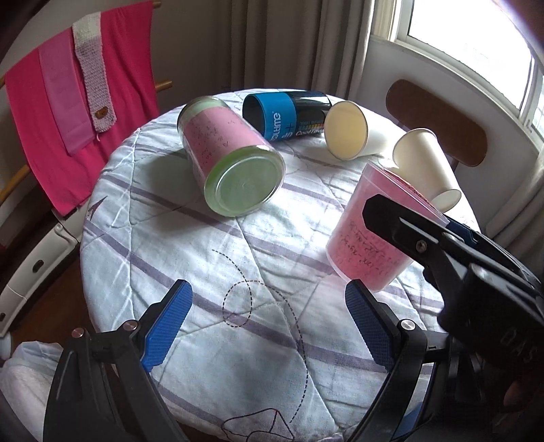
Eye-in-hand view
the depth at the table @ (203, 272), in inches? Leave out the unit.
5.5
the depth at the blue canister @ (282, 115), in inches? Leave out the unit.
8.3
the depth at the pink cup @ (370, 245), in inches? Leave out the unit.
4.2
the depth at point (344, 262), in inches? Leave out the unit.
4.7
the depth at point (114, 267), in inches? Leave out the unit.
5.3
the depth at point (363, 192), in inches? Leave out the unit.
4.2
